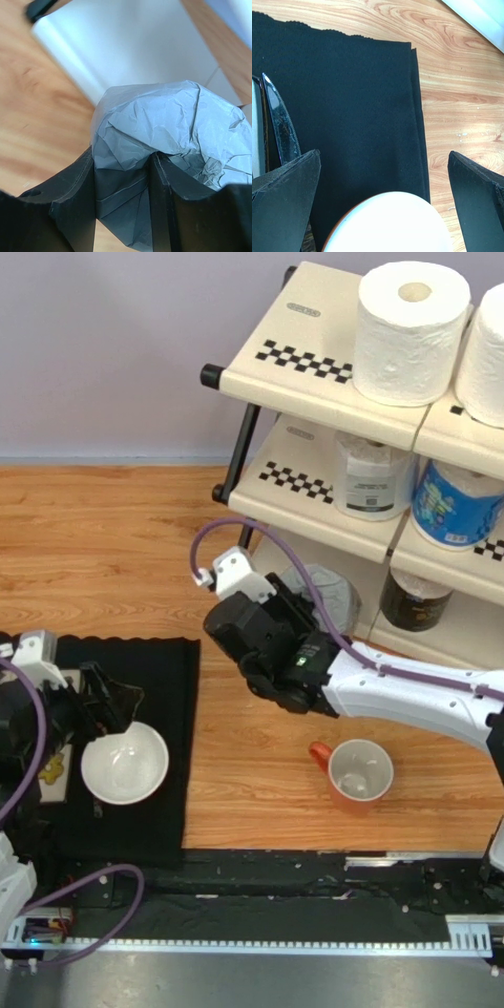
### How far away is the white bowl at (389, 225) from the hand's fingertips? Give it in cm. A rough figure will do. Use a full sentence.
Distance from the claw tips to the white bowl at (389, 225) is estimated at 8 centimeters.

